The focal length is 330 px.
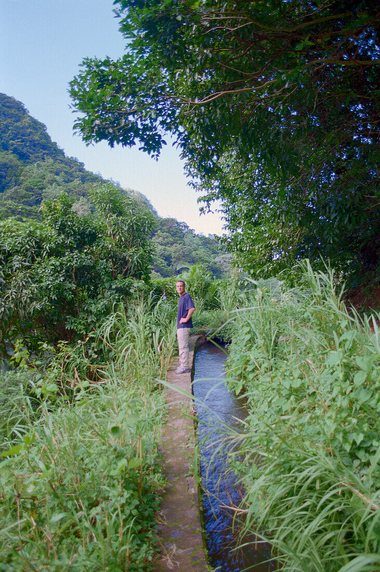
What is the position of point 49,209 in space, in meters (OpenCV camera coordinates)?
(-2.63, -1.42, 6.16)

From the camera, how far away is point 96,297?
19.8ft

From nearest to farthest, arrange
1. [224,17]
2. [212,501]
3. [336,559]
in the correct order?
1. [336,559]
2. [212,501]
3. [224,17]

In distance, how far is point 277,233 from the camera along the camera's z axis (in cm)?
634

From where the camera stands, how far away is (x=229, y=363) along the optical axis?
434 centimetres

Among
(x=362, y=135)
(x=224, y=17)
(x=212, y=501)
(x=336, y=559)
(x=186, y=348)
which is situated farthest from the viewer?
(x=362, y=135)

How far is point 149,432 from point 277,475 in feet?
3.19

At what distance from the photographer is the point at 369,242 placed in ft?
21.1

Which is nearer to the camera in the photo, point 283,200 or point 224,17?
point 224,17

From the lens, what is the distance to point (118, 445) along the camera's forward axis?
6.21 ft

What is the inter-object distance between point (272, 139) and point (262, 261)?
8.73 feet

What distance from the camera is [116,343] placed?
4535 mm

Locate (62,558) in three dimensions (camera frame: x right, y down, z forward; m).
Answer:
(-0.50, 1.08, 1.30)

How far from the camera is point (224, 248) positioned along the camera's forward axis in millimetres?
9547

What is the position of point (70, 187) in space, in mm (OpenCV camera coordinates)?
(-10432, -8587, 28938)

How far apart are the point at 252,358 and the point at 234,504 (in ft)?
3.20

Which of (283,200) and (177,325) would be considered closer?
(177,325)

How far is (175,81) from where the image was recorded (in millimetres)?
5125

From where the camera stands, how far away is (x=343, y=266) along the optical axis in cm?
700

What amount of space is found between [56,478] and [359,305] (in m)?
6.04

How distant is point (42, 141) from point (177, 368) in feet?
116

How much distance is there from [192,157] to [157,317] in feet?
8.99

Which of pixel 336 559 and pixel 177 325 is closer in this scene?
pixel 336 559
